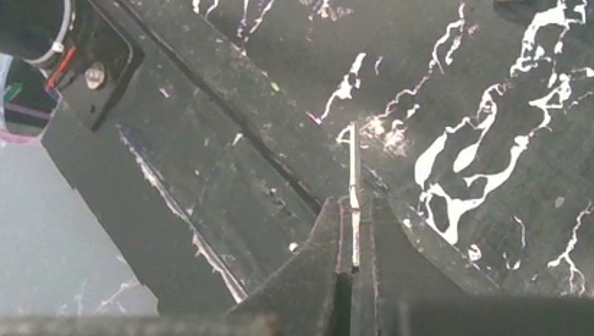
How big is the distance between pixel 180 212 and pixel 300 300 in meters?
0.32

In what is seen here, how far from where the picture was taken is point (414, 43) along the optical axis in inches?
11.87

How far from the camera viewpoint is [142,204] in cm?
41.7

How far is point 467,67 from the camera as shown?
0.28 meters

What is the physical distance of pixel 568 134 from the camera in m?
0.25

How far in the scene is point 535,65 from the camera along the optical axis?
261 mm

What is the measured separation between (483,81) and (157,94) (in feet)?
0.76

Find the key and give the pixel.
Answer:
(355, 175)

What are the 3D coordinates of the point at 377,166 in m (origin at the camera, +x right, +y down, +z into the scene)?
(0.040, -0.001, 0.308)

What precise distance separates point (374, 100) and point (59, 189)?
27.4 cm

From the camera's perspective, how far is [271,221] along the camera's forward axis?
350 mm

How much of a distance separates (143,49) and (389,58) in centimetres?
20.4

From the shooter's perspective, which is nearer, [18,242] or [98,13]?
[98,13]

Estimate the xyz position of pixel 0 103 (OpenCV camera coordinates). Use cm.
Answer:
(-24.6, -5.5, 55.0)

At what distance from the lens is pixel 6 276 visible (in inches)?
20.15

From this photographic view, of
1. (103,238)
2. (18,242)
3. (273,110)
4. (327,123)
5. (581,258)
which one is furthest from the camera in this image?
(18,242)

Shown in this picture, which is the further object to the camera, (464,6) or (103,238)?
(103,238)

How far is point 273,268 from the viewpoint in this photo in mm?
345
